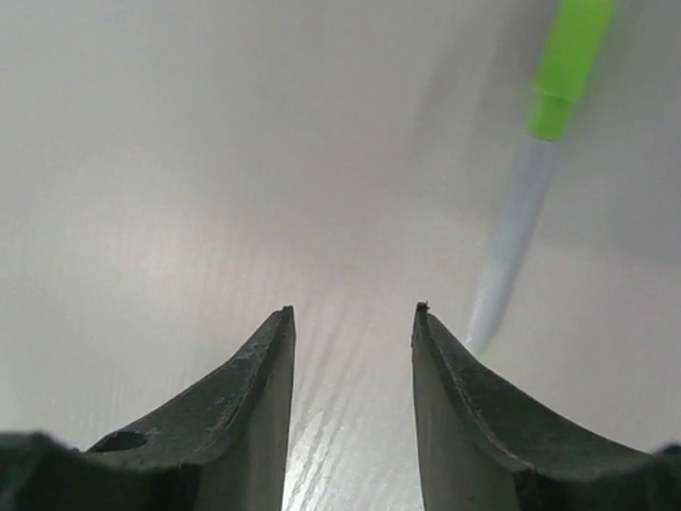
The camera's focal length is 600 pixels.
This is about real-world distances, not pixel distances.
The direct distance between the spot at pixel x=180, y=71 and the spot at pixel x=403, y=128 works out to 7.4 centimeters.
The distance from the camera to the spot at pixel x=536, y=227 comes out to 16.9 centimeters.
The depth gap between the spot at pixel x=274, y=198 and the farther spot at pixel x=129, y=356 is 4.5 centimeters.
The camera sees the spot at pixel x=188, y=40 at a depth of 18.6 centimeters.
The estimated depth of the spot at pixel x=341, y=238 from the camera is 19.1 centimeters.
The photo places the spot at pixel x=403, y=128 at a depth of 17.3 centimeters.
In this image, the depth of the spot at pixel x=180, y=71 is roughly 19.0 centimeters.
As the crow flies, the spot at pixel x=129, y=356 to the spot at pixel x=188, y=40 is 12.5 centimeters.
